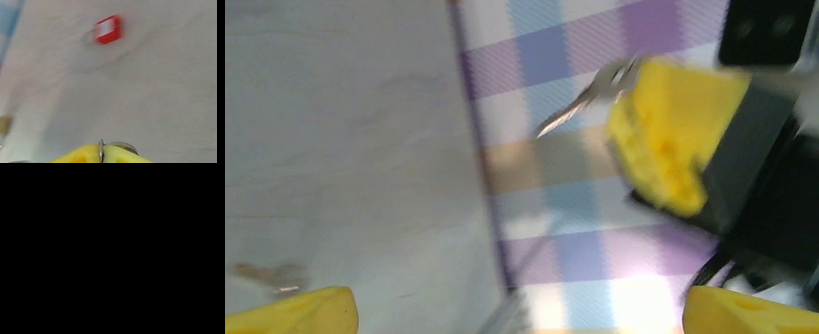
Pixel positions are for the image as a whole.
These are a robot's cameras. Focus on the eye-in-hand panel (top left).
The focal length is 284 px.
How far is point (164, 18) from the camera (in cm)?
43.1
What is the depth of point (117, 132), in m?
0.419
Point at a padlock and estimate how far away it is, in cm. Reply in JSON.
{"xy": [107, 30], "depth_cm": 48.4}
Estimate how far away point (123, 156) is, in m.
0.082
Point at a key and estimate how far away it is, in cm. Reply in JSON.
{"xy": [101, 148], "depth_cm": 8.7}
